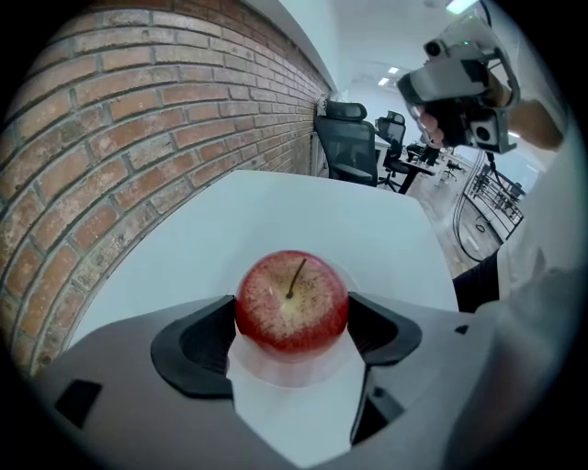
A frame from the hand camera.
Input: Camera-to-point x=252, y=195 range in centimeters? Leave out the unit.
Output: 32.2
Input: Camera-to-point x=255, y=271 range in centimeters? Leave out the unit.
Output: 7.2
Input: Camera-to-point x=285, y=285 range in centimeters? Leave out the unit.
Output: 6.6
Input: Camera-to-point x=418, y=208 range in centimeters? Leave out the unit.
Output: 27.5
